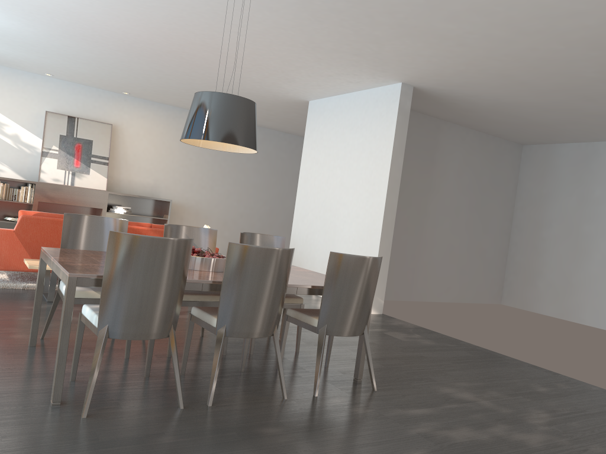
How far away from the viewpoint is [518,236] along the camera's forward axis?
10.1 metres

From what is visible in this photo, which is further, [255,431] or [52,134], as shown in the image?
[52,134]

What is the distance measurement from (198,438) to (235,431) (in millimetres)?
219

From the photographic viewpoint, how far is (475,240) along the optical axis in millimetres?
9725

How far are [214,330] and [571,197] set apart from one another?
8.18 m

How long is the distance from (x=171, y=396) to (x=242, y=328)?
0.57 m

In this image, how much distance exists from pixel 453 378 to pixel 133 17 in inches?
198

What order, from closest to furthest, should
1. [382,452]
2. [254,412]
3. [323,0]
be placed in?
[382,452] → [254,412] → [323,0]

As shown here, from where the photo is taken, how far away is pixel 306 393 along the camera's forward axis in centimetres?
352

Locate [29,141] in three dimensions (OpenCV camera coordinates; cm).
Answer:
(-510, -151, 977)

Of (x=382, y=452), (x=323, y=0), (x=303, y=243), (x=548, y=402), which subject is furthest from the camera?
(x=303, y=243)

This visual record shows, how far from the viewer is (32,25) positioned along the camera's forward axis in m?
6.74

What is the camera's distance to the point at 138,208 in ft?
35.5

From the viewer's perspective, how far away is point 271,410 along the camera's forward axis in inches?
124

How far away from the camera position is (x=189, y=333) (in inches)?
139

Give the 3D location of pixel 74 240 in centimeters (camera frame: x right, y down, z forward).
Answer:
(-174, 14, 400)

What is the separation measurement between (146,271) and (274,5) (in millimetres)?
3266

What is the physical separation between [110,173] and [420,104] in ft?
20.6

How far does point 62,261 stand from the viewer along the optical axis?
10.4 feet

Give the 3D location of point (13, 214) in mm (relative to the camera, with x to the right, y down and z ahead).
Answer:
(-5284, -149, 9593)

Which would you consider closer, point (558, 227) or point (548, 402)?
point (548, 402)

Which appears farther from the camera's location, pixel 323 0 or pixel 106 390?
pixel 323 0

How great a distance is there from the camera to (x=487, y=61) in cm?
577
